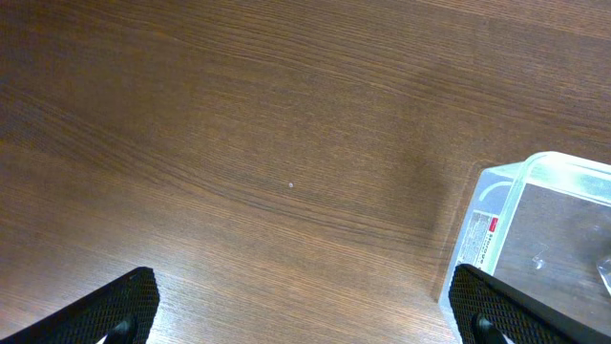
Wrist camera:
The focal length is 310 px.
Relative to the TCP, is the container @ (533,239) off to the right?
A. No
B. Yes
B. Yes
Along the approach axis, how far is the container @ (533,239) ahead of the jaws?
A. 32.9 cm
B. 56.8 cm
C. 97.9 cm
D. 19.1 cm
D. 19.1 cm
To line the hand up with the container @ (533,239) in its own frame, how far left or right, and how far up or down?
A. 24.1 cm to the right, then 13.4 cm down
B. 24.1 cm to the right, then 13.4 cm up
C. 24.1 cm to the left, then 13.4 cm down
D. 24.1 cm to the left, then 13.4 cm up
A. 24.1 cm to the right, then 13.4 cm down
